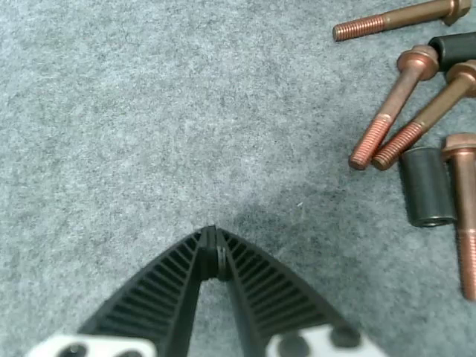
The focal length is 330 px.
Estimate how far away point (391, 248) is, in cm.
15.5
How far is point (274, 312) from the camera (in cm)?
8.6
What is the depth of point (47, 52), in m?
0.215
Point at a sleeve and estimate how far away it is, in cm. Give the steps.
Pixel: (428, 187)
Edges: (420, 147), (433, 226)
Apparent size = sqrt((433 - 420)^2 + (226 - 147)^2) = 80 px
Physical size ≈ 3.6 cm
Depth = focal length * physical size / apparent size = 330 * 3.6 / 80 = 14.8 cm
